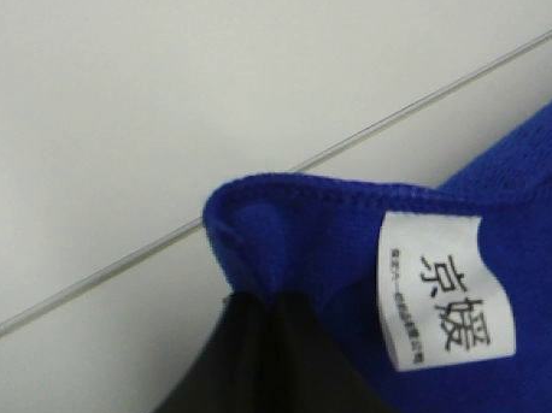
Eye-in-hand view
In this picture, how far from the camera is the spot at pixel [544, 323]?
19.3 cm
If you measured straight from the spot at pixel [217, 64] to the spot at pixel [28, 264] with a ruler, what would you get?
10.8 cm
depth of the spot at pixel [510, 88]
24.3 cm
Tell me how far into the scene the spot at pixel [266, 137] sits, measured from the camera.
22.7 cm
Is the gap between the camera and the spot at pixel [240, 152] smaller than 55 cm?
Yes
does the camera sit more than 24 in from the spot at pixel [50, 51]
No
